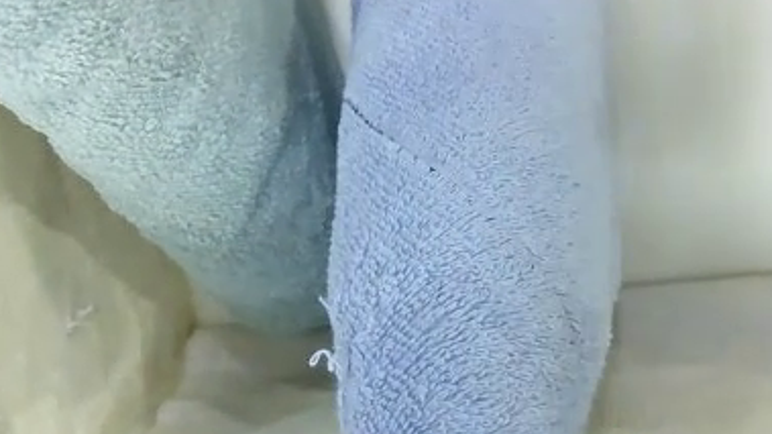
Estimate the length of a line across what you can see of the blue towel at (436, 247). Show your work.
True span ≈ 5.9 cm
Endpoints: (334, 240), (619, 260)
Span in the image = √((619 - 334)² + (260 - 240)²) = 286 px
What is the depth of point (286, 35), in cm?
19.1
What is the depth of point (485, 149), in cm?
14.2
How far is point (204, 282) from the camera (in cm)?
23.2
